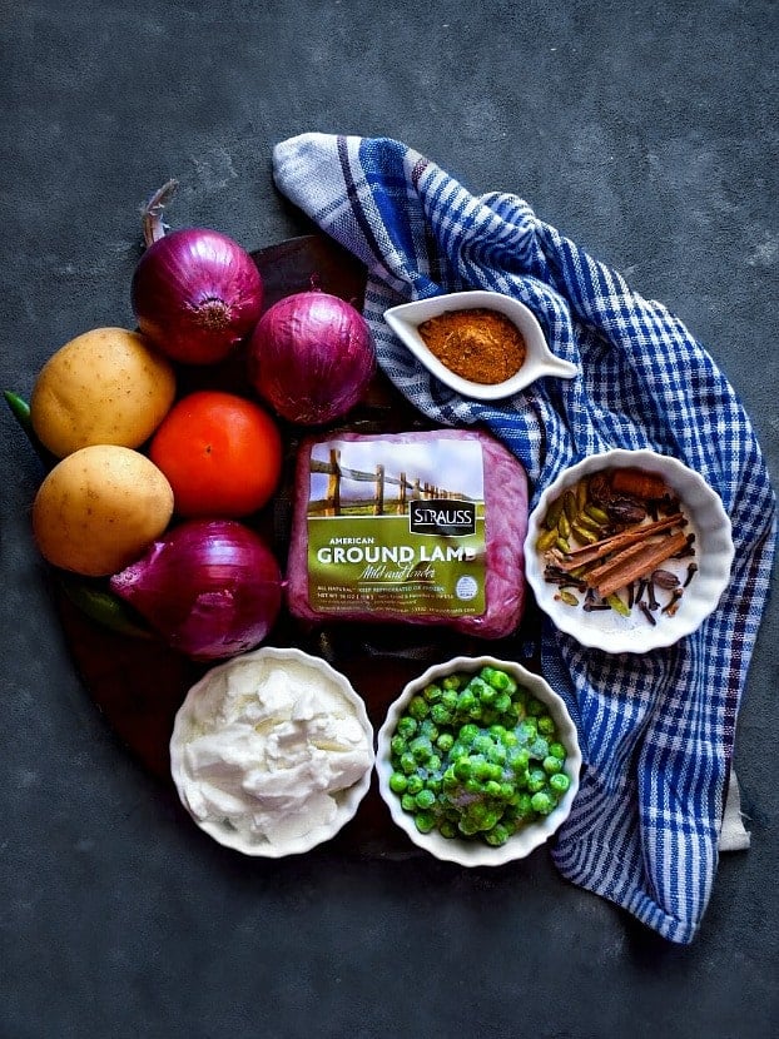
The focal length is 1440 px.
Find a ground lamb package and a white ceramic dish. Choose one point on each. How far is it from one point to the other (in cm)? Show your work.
Ground lamb package: pixel (410, 530), depth ≈ 81.9 cm
White ceramic dish: pixel (693, 595), depth ≈ 81.5 cm
Difference in the image plane ≈ 16.4 cm
Depth difference = 81.9 − 81.5 = 0.4 cm
Straight-line distance = √(difference in the image plane² + depth difference²) = √(16.4² + 0.4²) = 16.4 cm
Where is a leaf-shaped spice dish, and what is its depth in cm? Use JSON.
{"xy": [477, 344], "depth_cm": 83.2}
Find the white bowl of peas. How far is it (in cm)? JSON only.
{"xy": [479, 761], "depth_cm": 77.6}
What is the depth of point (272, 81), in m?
0.909
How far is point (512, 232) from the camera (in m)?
0.837
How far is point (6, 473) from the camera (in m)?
0.876
